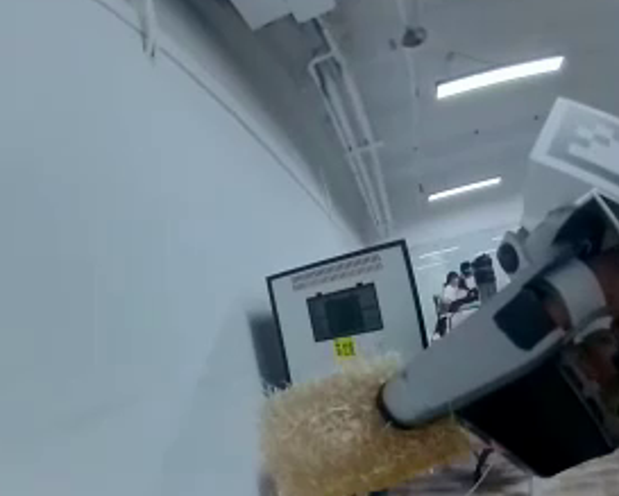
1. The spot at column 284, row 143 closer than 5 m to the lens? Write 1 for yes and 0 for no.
1
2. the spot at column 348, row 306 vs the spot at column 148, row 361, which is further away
The spot at column 348, row 306
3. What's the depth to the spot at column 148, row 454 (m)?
Approx. 0.496 m
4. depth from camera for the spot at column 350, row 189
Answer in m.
Approx. 4.168 m
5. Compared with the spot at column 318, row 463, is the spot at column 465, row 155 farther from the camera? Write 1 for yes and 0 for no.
1
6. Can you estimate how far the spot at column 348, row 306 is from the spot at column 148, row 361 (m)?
Approx. 0.545 m
